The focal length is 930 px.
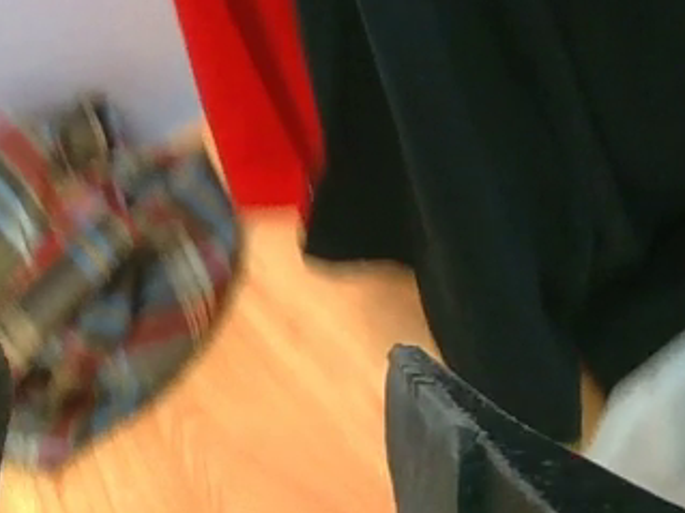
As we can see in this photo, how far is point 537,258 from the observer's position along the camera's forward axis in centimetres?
30.4

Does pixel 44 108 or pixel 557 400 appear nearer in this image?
pixel 557 400

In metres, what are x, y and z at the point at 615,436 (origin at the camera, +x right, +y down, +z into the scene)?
(0.105, 0.070, 0.375)

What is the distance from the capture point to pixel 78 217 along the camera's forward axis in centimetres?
51.8

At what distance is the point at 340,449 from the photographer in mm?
485

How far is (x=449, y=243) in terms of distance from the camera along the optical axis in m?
0.271

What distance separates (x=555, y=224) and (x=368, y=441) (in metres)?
0.211

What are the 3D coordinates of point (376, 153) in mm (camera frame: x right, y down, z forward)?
(10, -31, 284)

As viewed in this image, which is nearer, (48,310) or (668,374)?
(668,374)

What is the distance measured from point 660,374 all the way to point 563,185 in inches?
4.25

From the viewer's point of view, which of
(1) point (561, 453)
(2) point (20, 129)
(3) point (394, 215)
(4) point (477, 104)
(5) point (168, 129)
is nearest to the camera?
(1) point (561, 453)

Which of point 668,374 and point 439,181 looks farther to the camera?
point 668,374

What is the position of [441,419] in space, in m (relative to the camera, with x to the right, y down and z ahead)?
(0.012, 0.020, 0.113)

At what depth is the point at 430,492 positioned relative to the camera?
118 mm

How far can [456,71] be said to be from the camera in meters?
0.248

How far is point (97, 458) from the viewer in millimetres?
525

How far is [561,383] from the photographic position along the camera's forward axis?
31.6 cm

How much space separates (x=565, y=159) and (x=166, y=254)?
31.1cm

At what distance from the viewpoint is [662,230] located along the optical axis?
1.451 feet

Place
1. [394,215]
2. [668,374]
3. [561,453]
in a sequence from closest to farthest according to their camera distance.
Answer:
[561,453], [394,215], [668,374]

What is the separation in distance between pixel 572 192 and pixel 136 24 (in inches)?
18.06

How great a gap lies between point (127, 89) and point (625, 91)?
45.3cm

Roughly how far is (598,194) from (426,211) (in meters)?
0.078
